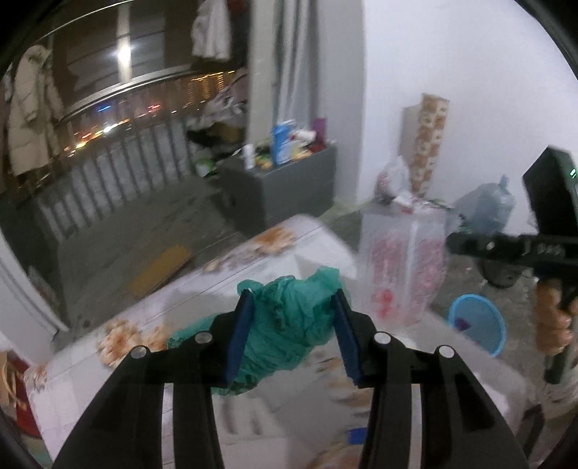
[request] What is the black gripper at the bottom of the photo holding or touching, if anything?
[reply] A crumpled green plastic bag
[request] How far into the scene is the grey cabinet near column 289, row 188, counting from the camera, in cm? Leave out the unit.
[reply] 98.9
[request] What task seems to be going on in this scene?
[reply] Plastic bags or packaging are being picked up and handled over a table.
[request] Which is further into the scene, the flower-patterned table near column 151, row 339 or the crumpled green plastic bag near column 289, row 320?
[reply] flower-patterned table
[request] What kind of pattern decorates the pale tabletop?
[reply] A floral pattern
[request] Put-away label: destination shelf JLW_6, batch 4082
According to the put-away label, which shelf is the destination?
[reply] Shelf JLW_6
